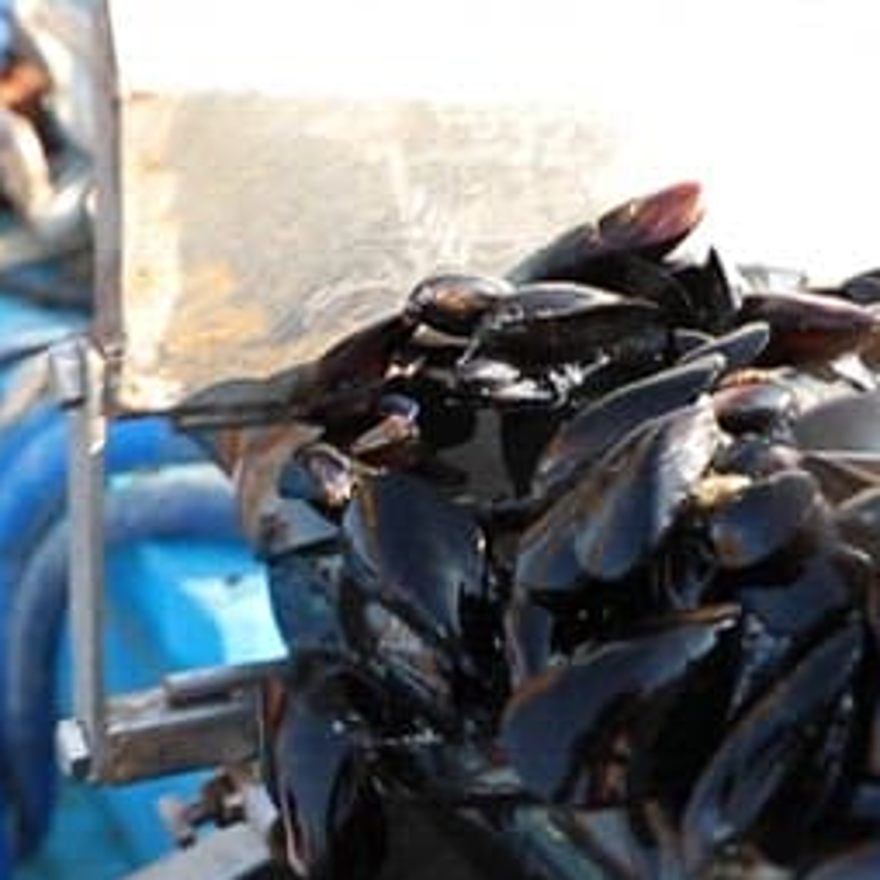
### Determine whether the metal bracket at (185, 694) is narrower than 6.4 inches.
Yep.

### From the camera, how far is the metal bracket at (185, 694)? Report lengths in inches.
31 inches.

